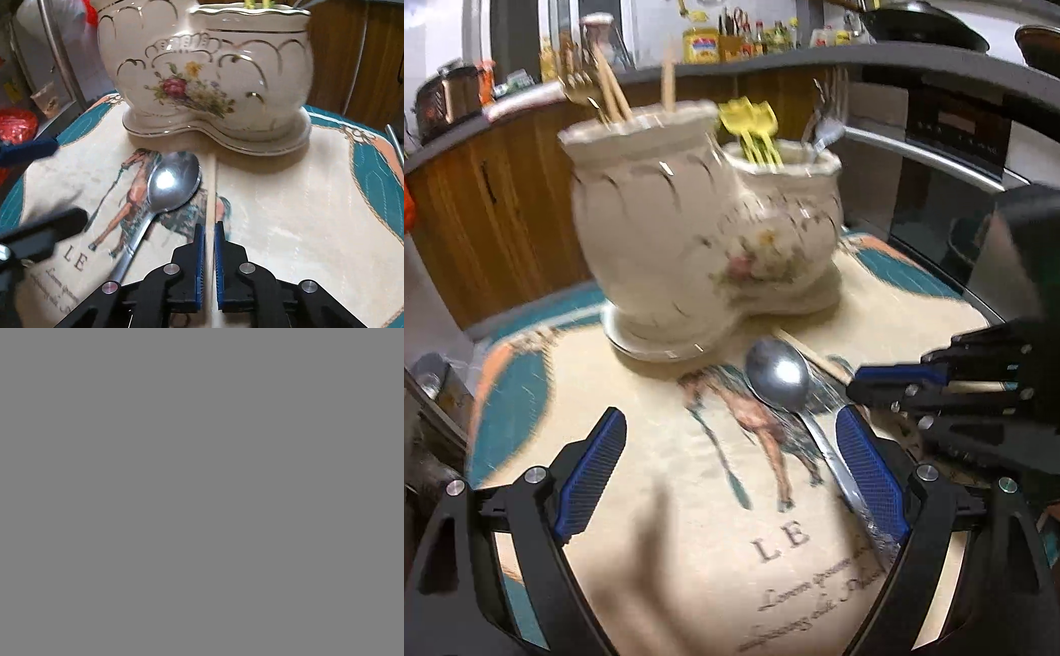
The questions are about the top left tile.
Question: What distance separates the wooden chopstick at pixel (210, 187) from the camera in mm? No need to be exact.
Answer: ~149 millimetres

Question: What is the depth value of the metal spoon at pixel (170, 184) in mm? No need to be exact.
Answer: ~143 millimetres

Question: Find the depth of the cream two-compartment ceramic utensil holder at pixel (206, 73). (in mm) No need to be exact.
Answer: ~116 millimetres

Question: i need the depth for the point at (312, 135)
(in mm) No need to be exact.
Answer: ~172 millimetres

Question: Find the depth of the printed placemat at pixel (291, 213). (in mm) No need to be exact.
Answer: ~125 millimetres

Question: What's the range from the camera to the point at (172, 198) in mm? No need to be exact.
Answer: ~139 millimetres

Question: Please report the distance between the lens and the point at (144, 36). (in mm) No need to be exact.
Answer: ~110 millimetres

